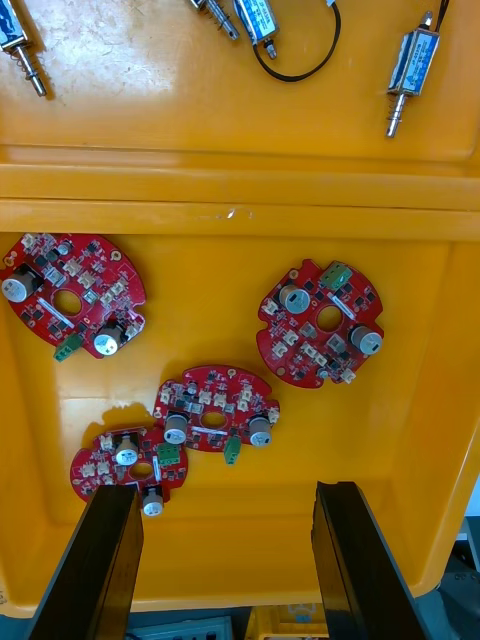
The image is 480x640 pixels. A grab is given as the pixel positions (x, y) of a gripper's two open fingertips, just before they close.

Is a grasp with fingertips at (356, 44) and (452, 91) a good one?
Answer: Yes

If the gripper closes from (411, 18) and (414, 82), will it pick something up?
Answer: No

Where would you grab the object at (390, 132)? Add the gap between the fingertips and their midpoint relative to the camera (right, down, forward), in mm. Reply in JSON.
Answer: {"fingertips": [[371, 81], [430, 94]], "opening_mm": 36, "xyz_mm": [97, -126, 220]}

